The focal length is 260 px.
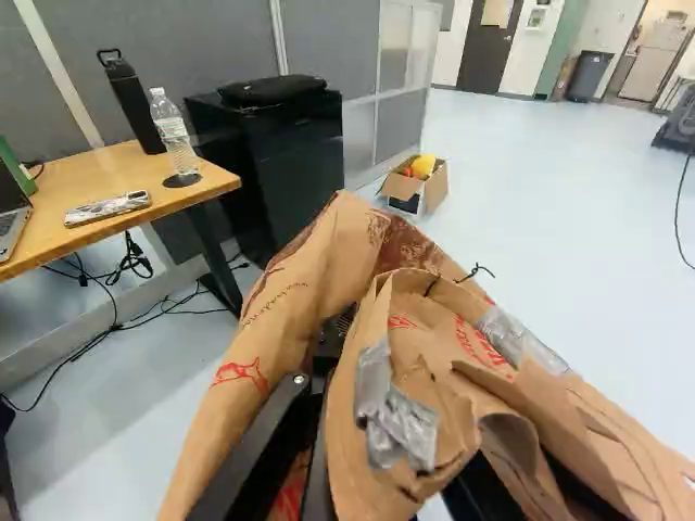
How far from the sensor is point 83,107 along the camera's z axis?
2.721 feet

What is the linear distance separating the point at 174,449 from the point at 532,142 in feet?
13.880

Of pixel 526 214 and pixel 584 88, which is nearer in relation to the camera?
pixel 526 214

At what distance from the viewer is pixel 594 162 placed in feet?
8.844

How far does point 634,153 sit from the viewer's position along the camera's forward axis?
9.634 feet

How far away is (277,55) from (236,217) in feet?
2.538

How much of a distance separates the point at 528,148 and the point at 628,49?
4.816m

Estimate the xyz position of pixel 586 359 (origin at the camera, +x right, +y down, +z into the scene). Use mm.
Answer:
(952, 367, 1046)

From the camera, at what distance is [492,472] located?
0.087 meters

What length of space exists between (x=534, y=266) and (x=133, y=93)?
1.833 meters

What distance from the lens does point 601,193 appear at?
7.079 ft

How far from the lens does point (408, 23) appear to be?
5.867 feet

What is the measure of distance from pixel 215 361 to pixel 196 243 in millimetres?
603

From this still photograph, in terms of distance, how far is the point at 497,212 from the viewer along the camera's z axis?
6.328ft

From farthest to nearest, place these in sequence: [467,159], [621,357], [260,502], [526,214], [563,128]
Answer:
[563,128]
[467,159]
[526,214]
[621,357]
[260,502]

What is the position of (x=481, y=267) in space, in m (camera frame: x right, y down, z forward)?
(0.709, -0.018, 1.457)

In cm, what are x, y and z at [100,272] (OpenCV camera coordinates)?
(-106.2, 1.0, 106.8)

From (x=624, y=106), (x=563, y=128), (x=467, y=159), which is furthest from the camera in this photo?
(x=624, y=106)

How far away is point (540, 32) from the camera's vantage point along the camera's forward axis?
487.6 cm

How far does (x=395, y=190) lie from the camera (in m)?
1.755

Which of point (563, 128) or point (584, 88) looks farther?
point (584, 88)

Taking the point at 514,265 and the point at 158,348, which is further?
the point at 514,265

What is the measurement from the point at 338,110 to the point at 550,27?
6660 mm
